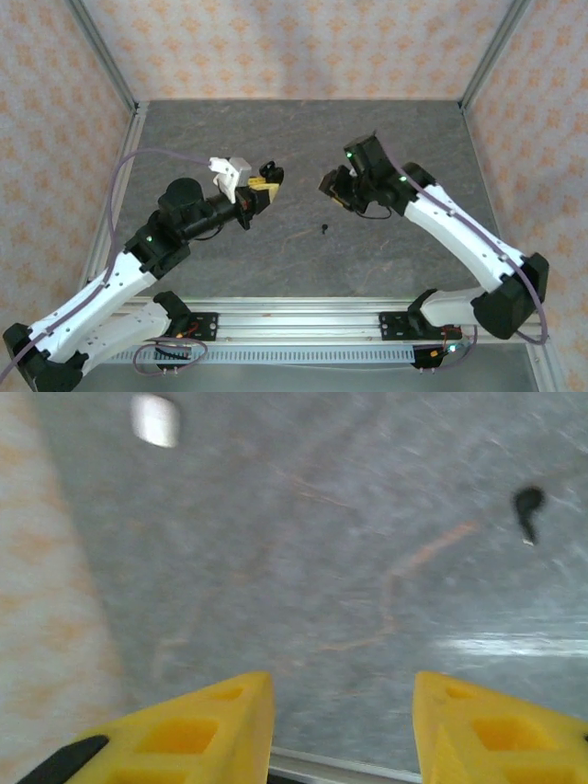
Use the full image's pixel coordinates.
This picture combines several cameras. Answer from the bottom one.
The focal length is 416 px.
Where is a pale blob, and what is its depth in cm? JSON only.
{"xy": [155, 420], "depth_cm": 39.1}
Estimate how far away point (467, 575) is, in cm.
27.0
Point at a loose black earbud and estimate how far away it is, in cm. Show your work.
Pixel: (526, 508)
Edge pixels: (522, 533), (531, 485)
Apparent span = √((531 − 522)² + (533 − 485)²) = 49 px
True span ≈ 2.8 cm
Depth = focal length × true span ÷ apparent span = 416 × 2.8 ÷ 49 = 23.8 cm
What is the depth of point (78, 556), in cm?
67.8
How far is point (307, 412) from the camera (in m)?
0.311
